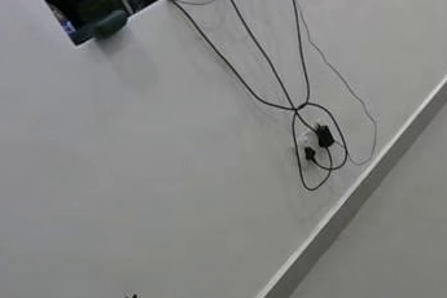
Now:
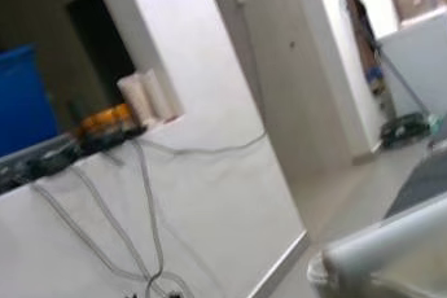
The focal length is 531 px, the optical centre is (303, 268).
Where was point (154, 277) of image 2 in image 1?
[299, 108]
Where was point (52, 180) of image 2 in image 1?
out of view
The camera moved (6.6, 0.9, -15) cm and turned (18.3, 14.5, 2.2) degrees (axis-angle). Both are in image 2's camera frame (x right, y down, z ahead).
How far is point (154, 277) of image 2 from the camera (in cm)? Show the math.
Match in image 1: (299, 108)
Lens distortion: small
Corrected for the turn = (299, 108) rotated by (-18.3, -14.5, -2.2) degrees = (161, 283)
Parallax in x = 161 - 154 = 7 px, too small to triangulate
Estimated depth: about 165.3 cm
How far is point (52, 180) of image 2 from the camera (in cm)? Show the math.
Match in image 1: out of view, so can't triangulate
Estimated depth: about 139.9 cm
